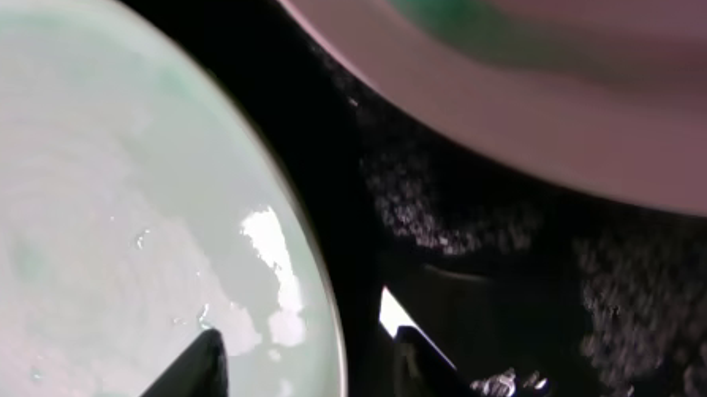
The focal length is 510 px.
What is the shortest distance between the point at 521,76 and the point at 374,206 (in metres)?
0.041

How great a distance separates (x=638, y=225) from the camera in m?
0.105

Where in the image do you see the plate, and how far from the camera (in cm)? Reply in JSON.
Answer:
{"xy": [70, 201], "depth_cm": 13.4}

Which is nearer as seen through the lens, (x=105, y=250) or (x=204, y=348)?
(x=204, y=348)

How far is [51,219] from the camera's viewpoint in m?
0.138

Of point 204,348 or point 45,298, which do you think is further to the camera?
point 45,298

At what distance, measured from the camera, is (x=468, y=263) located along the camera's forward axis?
0.116m

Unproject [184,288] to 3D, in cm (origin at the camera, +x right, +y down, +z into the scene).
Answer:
(-4.5, 2.4, 13.4)

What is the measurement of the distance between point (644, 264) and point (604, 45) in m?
0.044

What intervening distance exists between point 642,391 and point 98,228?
0.444 ft

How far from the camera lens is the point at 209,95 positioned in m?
0.113

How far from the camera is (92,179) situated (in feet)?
0.426

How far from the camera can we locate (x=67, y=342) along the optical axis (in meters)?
0.152

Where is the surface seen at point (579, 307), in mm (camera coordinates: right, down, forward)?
(47, 23, 113)

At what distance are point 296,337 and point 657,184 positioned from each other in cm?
8.3

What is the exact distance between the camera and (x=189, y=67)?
0.367 feet

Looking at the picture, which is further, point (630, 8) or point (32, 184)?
point (32, 184)

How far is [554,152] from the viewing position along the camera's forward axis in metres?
0.091
